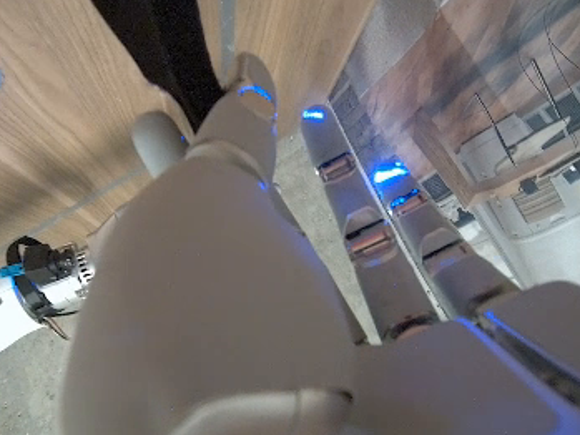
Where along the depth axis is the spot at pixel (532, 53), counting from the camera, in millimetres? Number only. 444
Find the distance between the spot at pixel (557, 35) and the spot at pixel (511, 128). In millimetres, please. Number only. 96
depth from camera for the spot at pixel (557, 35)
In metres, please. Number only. 0.423
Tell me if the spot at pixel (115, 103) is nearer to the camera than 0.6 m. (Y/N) Y
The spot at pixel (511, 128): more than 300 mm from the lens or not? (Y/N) Y
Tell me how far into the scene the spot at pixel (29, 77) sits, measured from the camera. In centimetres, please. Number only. 29.4
